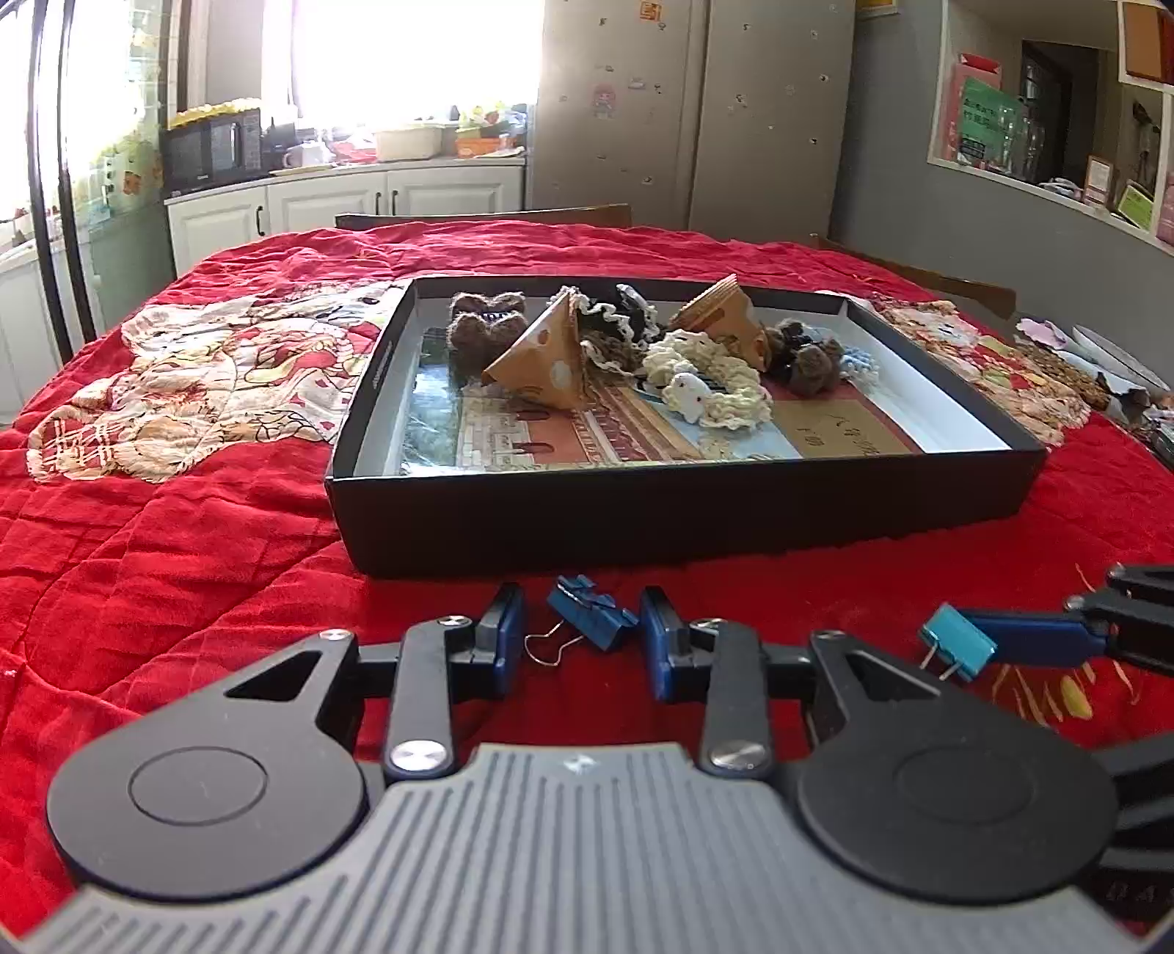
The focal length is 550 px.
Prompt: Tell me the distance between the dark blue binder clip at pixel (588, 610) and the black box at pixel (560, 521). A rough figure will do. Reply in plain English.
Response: approx 1 inch

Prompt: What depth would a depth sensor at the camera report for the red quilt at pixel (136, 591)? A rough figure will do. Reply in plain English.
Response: Maybe 6 inches.

